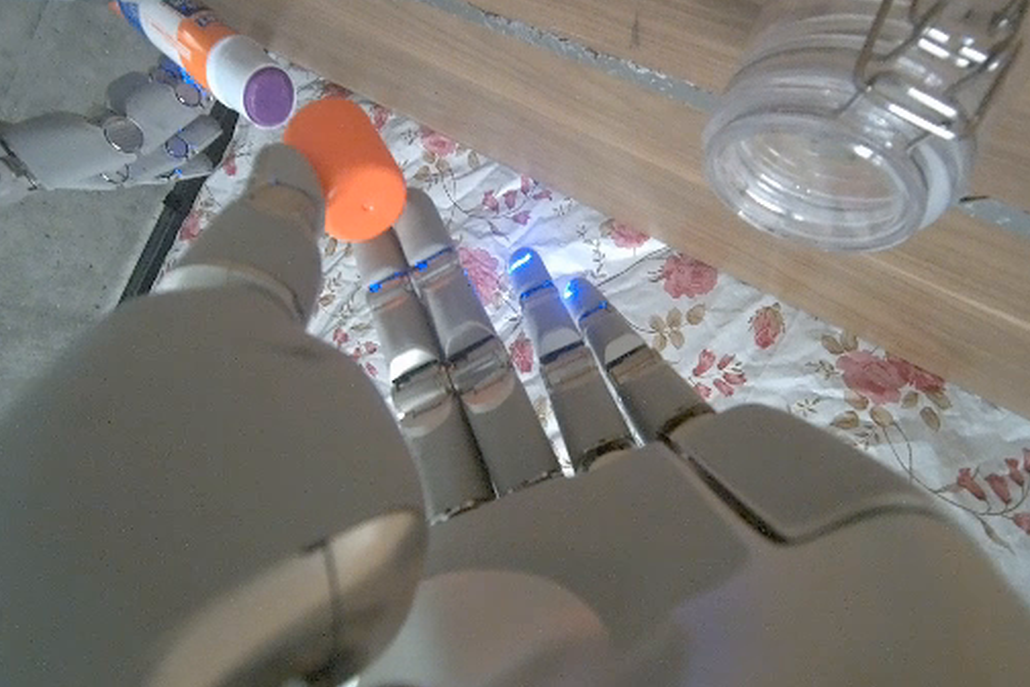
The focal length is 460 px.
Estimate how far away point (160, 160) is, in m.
0.220
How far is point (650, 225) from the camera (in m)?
0.505
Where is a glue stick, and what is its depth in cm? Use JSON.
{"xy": [231, 68], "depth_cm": 17.1}
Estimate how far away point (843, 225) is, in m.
0.156
